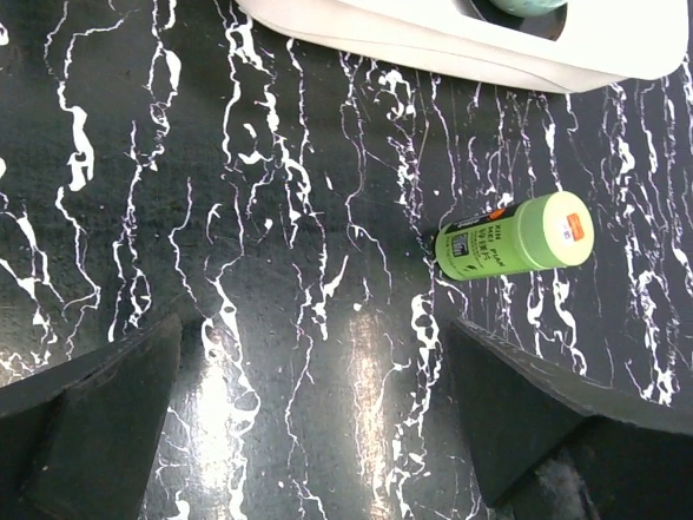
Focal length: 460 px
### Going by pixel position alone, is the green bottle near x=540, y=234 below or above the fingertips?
above

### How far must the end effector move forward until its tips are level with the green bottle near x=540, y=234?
122 millimetres

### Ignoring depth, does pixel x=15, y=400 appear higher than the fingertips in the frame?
no

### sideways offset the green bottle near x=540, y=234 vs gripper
143 millimetres right

